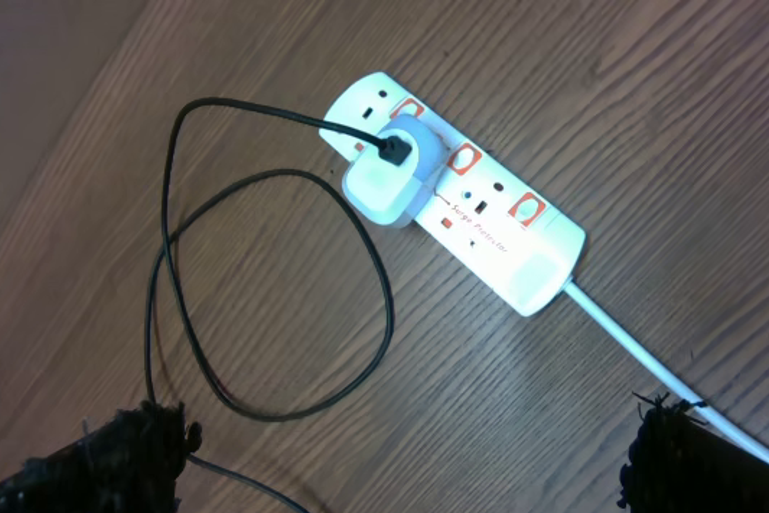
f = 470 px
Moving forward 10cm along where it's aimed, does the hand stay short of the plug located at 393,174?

yes

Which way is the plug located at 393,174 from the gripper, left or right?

left

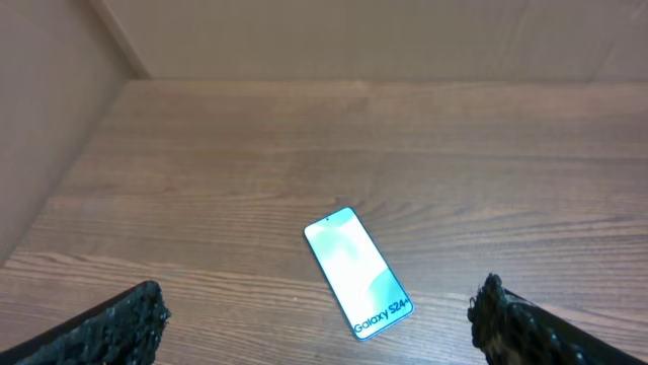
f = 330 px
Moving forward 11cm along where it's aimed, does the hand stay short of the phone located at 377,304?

yes

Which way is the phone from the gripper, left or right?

right

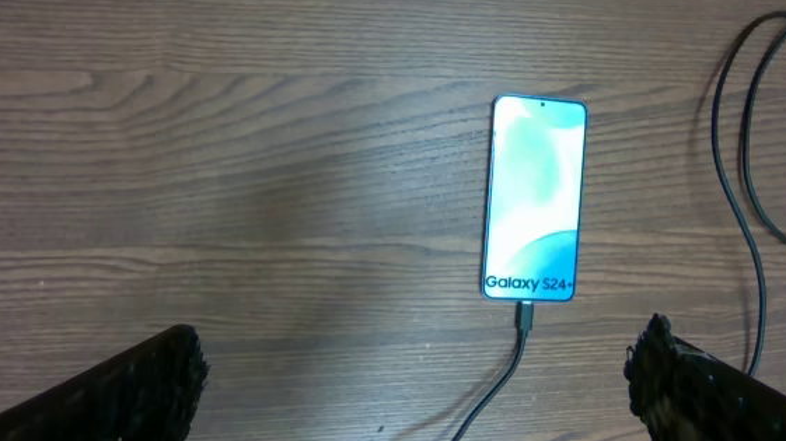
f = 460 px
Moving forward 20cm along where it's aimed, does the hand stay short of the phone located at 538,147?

yes

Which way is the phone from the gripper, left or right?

right

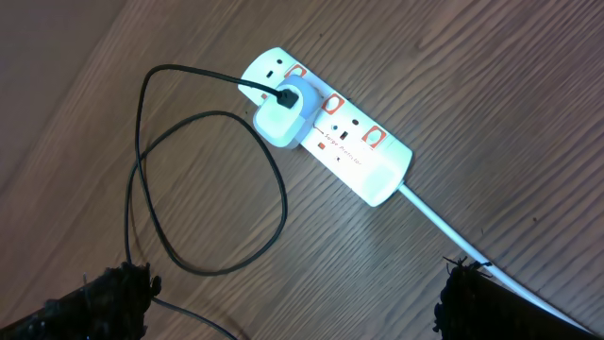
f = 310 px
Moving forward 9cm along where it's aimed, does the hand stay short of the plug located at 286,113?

yes

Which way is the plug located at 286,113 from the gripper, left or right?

left

